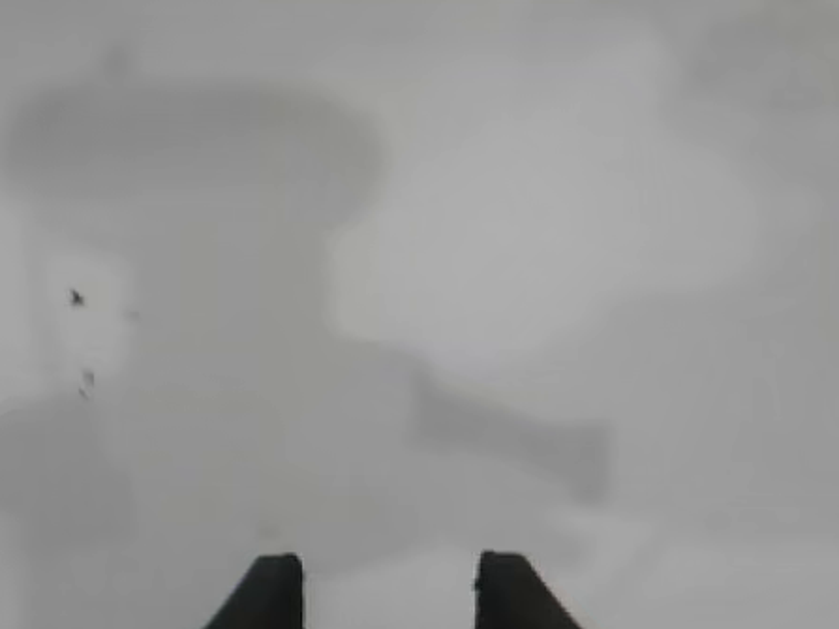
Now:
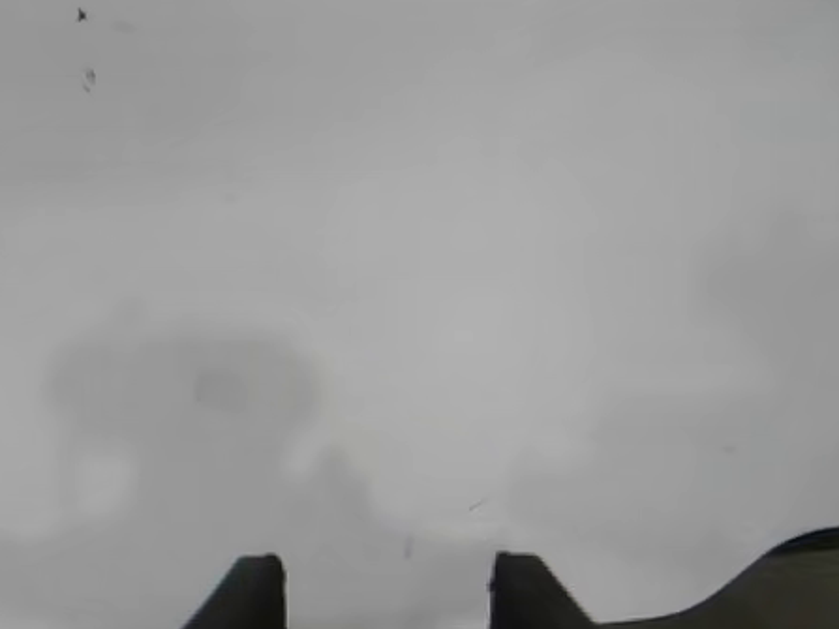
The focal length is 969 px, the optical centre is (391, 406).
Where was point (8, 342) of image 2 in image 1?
out of view
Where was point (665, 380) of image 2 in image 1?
out of view
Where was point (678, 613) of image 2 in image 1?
out of view
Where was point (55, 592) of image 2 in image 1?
out of view
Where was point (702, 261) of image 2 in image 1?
out of view
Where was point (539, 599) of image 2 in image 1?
on the gripper
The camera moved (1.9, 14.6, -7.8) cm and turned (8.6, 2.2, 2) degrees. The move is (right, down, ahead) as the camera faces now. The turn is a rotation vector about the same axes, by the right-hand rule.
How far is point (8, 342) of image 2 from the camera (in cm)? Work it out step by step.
In image 1: out of view, so can't triangulate
Estimated depth ≈ 32.0 cm
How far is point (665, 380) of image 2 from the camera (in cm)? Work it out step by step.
In image 1: out of view, so can't triangulate
Estimated depth ≈ 32.8 cm
